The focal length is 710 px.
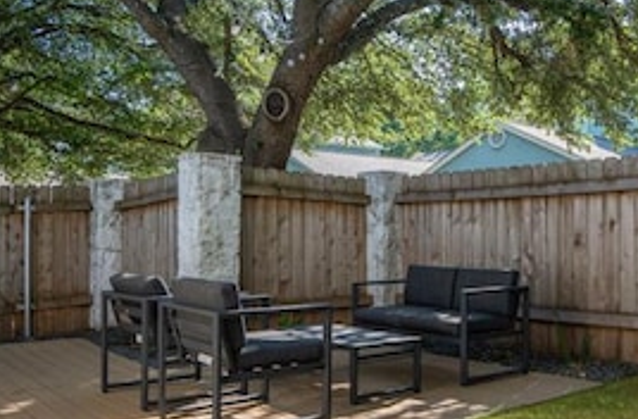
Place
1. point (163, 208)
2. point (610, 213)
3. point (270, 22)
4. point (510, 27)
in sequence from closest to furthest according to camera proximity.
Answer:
point (610, 213) → point (163, 208) → point (510, 27) → point (270, 22)

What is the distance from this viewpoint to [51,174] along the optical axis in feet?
56.1

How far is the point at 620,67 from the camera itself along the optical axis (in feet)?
29.2

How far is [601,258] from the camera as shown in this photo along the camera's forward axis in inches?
235

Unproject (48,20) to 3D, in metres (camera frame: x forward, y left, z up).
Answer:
(12.26, 4.40, 3.10)

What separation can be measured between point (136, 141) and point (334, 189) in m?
8.17

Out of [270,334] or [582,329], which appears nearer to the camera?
[270,334]

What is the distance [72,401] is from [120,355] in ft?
5.51

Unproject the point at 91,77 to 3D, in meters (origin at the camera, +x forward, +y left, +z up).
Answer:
(13.17, 4.01, 2.34)

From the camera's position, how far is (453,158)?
18.8m

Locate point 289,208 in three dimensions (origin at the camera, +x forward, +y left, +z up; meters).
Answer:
(7.16, 0.27, 0.00)

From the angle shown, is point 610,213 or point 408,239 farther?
point 408,239

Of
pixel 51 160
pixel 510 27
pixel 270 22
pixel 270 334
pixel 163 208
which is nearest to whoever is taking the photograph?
pixel 270 334

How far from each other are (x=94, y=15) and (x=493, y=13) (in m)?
6.85

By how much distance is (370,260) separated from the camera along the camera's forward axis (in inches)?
303

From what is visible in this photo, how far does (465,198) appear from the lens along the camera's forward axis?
7.01 meters

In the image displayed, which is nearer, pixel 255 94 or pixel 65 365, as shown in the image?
pixel 65 365

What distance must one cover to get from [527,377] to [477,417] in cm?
136

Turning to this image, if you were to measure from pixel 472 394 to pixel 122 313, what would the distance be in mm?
2657

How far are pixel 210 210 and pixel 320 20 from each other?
8.39 ft

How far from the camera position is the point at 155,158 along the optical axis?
15084mm

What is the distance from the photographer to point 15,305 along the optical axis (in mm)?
8050

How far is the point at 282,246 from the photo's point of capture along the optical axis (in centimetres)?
707
